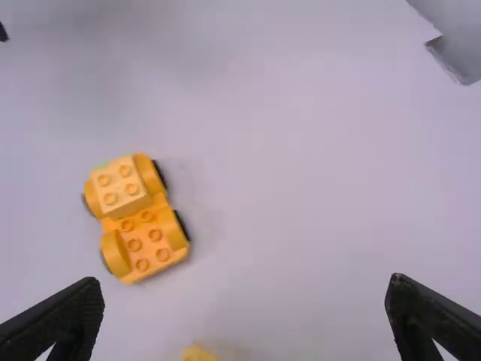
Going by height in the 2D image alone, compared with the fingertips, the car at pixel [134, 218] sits higher.
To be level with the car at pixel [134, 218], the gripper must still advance 116 millimeters.
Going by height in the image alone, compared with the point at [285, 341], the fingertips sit higher.
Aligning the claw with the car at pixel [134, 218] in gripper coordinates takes 81 millimeters left and 47 millimeters down.
